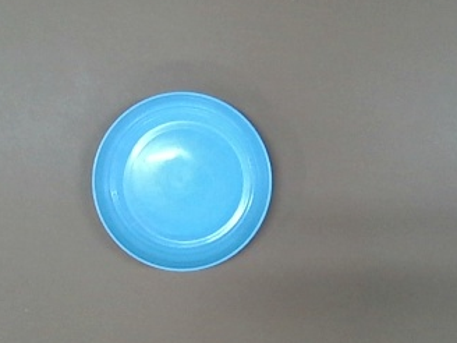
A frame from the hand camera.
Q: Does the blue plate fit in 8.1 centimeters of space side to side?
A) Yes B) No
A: B) No
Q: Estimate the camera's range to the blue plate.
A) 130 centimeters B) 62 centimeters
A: B) 62 centimeters
